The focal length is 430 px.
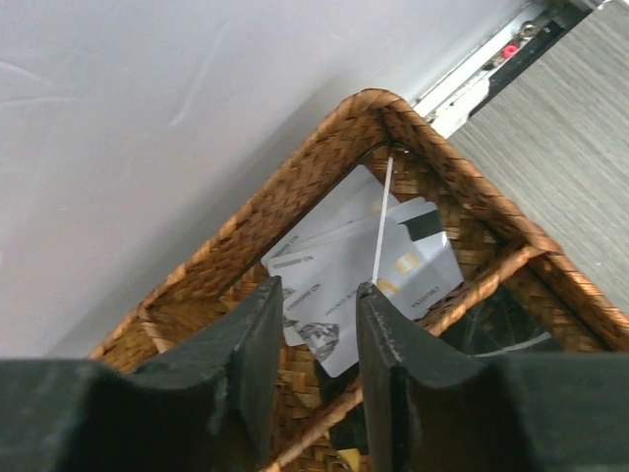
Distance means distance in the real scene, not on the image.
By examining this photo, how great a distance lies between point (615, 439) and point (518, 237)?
0.151 m

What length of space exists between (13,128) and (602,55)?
10.63 inches

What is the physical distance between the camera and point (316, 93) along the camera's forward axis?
19.7 centimetres

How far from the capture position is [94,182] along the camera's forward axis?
146 mm

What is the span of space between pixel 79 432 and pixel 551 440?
0.036 m

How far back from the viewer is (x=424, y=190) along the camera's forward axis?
0.241 meters

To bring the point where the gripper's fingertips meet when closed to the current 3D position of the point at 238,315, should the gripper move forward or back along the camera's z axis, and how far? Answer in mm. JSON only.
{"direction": "back", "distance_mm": 40}

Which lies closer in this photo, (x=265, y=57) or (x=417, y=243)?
(x=265, y=57)

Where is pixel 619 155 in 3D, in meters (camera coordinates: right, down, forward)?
(0.163, -0.043, 0.220)

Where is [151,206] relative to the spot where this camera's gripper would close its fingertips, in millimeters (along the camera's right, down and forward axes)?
(-70, -33, 32)

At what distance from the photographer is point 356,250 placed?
24.7cm

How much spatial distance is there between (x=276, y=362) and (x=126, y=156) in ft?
0.283

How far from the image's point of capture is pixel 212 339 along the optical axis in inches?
3.64

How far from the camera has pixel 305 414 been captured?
246 mm

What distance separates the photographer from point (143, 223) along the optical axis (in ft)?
0.618

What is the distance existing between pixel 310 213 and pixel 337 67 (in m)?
0.091

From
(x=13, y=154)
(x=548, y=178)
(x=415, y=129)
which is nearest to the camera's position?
(x=13, y=154)

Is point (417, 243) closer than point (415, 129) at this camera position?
No

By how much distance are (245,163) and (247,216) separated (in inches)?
1.16

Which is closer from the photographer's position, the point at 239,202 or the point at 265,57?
the point at 265,57

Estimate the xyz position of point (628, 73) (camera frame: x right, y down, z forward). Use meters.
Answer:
(0.168, -0.087, 0.221)

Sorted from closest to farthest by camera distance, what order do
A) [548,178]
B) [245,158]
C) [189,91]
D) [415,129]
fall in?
[189,91] < [415,129] < [245,158] < [548,178]

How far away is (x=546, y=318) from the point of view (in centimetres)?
21.8

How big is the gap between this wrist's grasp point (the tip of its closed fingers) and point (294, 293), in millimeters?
108

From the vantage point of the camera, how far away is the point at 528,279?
0.729ft

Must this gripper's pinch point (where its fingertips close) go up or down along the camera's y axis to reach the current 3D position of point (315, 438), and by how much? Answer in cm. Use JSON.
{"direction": "down", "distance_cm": 6.2}

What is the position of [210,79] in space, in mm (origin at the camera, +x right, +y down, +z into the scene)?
(-35, -52, 144)
